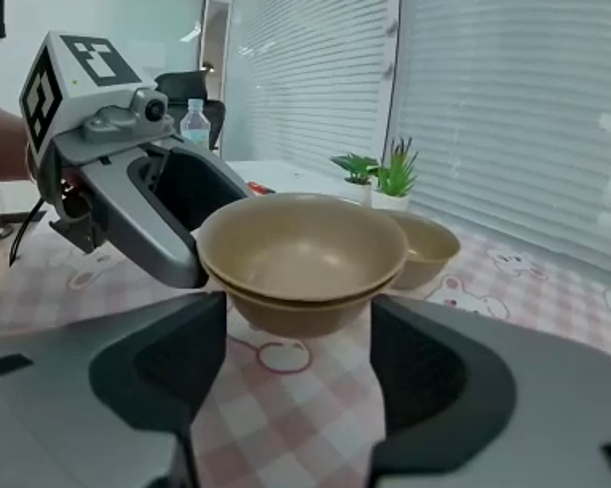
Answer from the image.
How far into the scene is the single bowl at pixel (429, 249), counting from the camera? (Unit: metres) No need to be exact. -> approximately 0.27 m
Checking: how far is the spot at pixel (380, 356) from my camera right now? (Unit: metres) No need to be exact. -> approximately 0.09 m
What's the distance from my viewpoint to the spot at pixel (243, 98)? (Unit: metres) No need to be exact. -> approximately 0.96 m
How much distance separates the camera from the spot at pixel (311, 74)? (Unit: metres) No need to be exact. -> approximately 0.60 m
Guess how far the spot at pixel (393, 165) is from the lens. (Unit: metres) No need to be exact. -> approximately 0.35 m
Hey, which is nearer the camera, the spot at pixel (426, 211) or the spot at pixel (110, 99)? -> the spot at pixel (110, 99)
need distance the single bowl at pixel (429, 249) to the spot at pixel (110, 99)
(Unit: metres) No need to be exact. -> approximately 0.33 m
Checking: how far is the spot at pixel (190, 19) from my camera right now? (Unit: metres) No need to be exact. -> approximately 1.30 m
